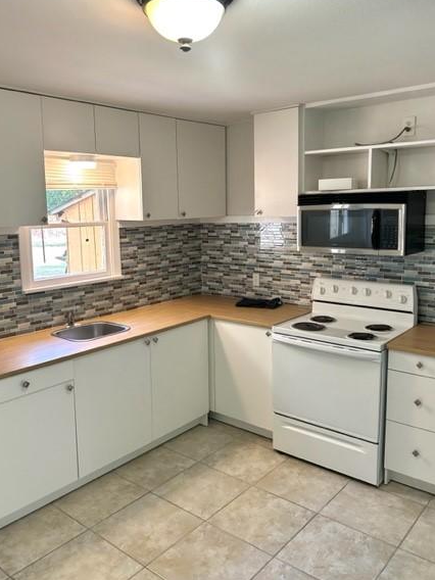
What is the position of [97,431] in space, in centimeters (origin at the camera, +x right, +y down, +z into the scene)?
(-67, 79, 282)

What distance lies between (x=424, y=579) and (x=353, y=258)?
1.88 m

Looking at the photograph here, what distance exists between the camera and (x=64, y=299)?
3.22m

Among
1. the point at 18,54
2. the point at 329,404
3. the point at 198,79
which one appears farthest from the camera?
the point at 329,404

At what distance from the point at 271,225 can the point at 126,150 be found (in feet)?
4.00

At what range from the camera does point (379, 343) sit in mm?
2689

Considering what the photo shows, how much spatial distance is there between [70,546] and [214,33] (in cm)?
230

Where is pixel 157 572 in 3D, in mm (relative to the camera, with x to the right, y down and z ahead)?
(-258, 1215, 2175)

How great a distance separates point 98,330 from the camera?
3299 millimetres

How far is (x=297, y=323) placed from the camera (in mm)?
3167

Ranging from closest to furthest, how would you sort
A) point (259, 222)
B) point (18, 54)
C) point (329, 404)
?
point (18, 54), point (329, 404), point (259, 222)

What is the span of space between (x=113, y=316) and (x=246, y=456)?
1281mm

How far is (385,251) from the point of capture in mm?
2834

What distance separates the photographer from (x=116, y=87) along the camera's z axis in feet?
8.40

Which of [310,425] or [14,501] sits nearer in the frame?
[14,501]

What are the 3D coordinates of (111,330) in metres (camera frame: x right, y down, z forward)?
(-0.70, 0.26, 3.29)

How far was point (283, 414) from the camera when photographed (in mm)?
3130

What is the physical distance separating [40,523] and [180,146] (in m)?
2.48

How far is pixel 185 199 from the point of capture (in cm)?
359

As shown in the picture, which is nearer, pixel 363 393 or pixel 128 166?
pixel 363 393

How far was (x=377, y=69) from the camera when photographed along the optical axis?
7.76 ft

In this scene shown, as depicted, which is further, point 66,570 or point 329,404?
point 329,404

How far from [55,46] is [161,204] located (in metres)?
1.58
